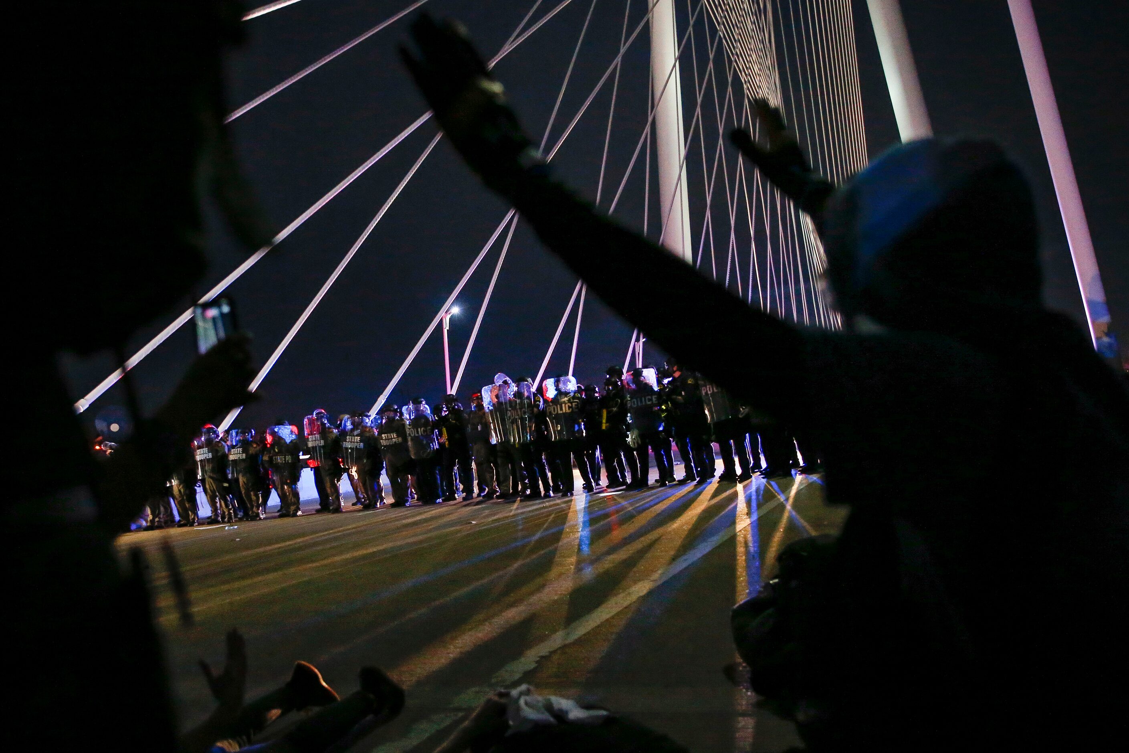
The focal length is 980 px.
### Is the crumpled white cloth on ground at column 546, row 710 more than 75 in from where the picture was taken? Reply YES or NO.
YES.

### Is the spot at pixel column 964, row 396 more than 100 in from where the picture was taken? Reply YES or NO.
NO.

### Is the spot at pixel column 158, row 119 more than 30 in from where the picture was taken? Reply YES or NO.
YES.

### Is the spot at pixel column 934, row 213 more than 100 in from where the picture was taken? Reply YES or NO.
NO.

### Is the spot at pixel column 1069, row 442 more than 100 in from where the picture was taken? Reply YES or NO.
NO.

